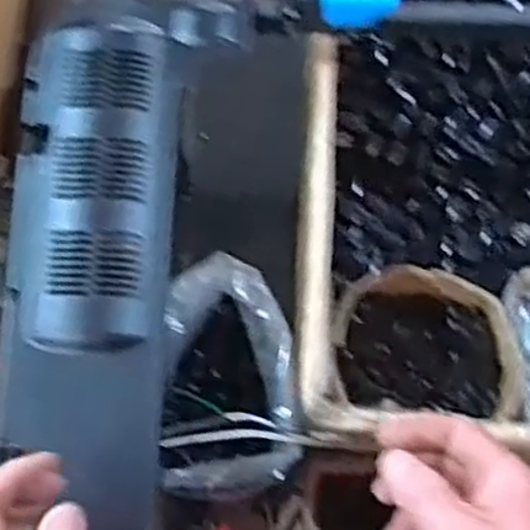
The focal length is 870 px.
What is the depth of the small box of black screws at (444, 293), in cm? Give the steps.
Edge pixels: (330, 356), (522, 356)
Real span ≈ 17.2 cm
Span in pixels = 522 - 330 = 192 px
Distance = focal length * real span / span in pixels = 870 * 17.2 / 192 = 77.9 cm
